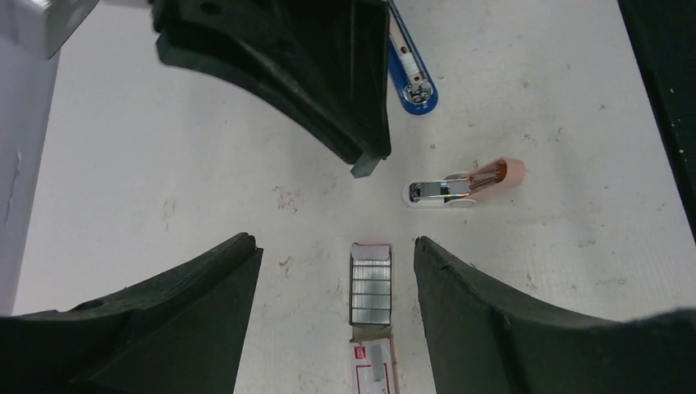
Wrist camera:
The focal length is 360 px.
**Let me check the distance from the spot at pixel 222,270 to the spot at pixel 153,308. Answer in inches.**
1.3 in

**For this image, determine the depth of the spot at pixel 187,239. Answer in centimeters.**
39.0 cm

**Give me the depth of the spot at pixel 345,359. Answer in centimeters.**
32.2 cm

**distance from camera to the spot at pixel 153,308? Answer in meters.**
0.072 m

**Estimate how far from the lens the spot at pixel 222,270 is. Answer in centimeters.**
10.6 cm

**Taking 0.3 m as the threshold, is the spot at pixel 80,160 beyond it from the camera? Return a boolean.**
true

